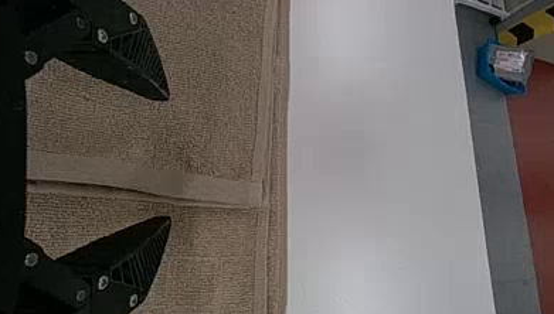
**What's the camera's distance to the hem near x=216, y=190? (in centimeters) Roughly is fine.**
It's about 21 centimeters away.

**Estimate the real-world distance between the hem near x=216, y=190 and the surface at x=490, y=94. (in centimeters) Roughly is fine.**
Straight line: 199 centimeters.

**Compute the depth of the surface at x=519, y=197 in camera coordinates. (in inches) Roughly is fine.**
I'd estimate 65 inches.

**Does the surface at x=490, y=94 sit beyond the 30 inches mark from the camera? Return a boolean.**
True

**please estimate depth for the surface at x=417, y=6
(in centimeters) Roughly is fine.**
It's about 35 centimeters away.

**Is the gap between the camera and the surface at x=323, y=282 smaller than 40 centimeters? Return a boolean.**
True

